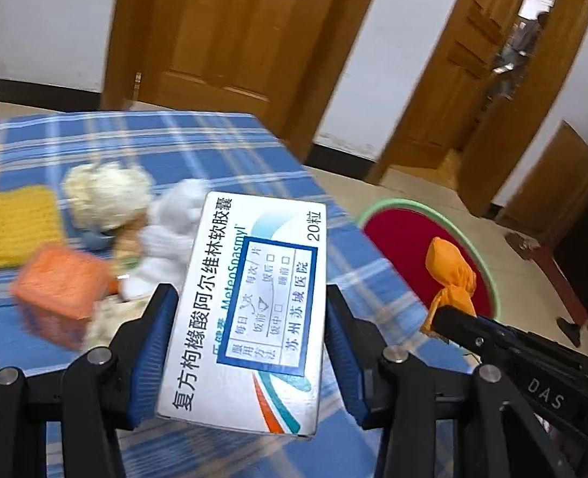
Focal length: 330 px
(1) What's the camera depth reading for the white wad located at 172,221 (centimetres)? Leave out the unit.
Solution: 18.0
(2) Need depth of the cream crumpled wad located at 108,189 from the camera. Give it in centimetres. Leave out the unit.
Solution: 18.5
(3) How far away from the viewer does pixel 187,400 sit (centimetres)? Leave out the unit.
Solution: 8.6
(4) Tell me the distance from the camera to the white medicine box located at 250,313. Give it in centimetres. Leave out the unit.
Solution: 10.4
(5) Quick one: pixel 405,418 nearer the lens than the small orange carton located at 61,287? Answer yes or no.
Solution: yes
(6) From this vantage point, how far off is pixel 46,219 (centimetres)? Leave out the unit.
Solution: 19.3
